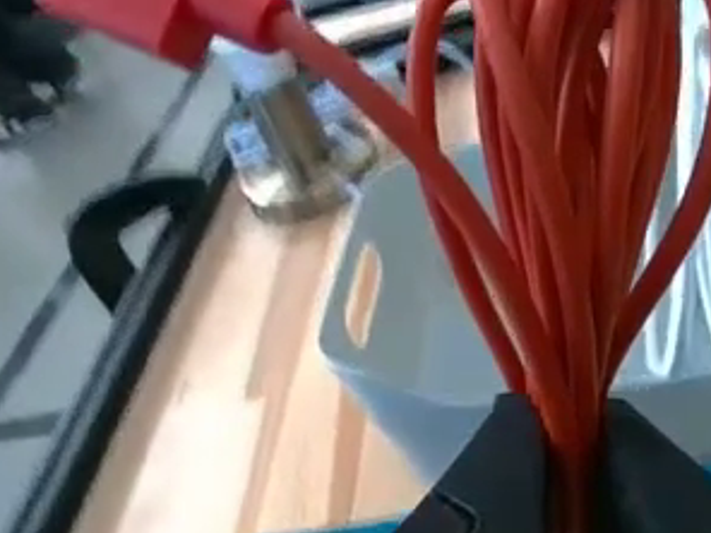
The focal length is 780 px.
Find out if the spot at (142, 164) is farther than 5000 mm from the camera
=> No
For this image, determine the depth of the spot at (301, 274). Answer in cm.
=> 48.6 cm.
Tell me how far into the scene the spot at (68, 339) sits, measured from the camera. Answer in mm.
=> 2289 mm, roughly.
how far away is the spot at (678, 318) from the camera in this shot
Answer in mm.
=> 318 mm or so.
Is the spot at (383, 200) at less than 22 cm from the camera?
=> No
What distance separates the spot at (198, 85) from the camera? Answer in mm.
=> It's roughly 3492 mm from the lens.
